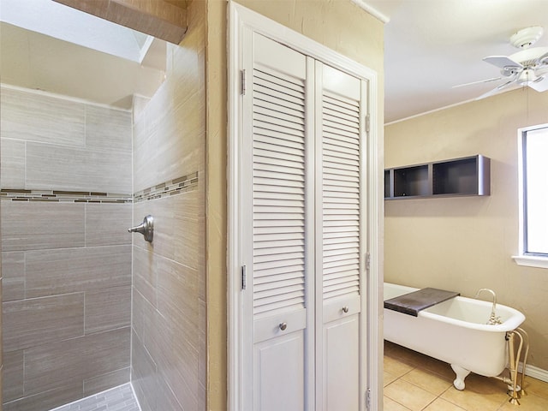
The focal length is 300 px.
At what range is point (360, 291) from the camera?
1605 mm

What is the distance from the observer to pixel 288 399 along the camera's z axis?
51.4 inches

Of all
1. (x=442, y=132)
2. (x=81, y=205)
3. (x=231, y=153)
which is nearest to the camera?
(x=231, y=153)

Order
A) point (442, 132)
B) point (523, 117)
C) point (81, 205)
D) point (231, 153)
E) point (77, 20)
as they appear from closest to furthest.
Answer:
point (231, 153) < point (77, 20) < point (81, 205) < point (523, 117) < point (442, 132)

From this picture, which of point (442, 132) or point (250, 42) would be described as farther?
point (442, 132)

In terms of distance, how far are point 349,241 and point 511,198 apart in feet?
6.96

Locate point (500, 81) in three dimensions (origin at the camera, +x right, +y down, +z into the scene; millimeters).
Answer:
(1954, -1067, 2615)

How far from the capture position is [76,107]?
2.09 m

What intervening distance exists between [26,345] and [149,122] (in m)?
1.63

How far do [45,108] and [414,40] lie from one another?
2447mm

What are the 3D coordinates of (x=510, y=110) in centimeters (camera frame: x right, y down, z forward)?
(215, -87, 276)

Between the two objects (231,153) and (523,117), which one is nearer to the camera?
(231,153)

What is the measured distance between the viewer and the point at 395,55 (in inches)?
84.8

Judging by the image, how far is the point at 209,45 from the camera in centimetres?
112

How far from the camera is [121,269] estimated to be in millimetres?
2250

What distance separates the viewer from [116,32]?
1832 millimetres

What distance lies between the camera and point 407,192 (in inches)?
142

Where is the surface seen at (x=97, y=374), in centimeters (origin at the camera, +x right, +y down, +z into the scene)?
(-126, 121, 217)

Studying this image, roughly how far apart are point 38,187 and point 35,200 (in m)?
0.08

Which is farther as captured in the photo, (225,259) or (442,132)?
(442,132)

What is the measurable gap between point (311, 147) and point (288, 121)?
0.53 feet

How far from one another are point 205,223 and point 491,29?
6.83 ft

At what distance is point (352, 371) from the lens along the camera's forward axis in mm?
1561
